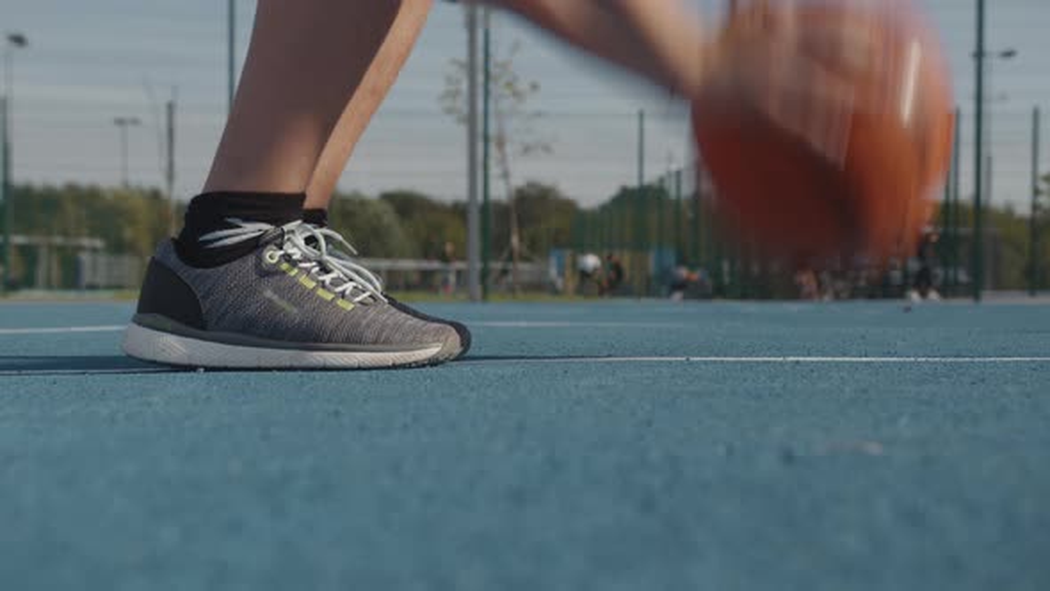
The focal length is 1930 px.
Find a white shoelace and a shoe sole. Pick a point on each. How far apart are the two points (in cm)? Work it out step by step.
White shoelace: pixel (310, 255), depth ≈ 170.9 cm
Shoe sole: pixel (258, 356), depth ≈ 166.9 cm
Gap in the image plane ≈ 9.7 cm
Depth gap = 170.9 - 166.9 = 4.0 cm
Total distance = √(gap in the image plane² + depth gap²) = √(9.7² + 4.0²) = 10.5 cm
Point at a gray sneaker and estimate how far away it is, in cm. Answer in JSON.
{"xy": [280, 310], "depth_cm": 167.0}
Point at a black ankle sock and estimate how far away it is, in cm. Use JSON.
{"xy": [232, 209], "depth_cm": 167.2}
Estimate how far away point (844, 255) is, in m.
1.390
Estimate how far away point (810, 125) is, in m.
1.371
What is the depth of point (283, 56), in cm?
164.2
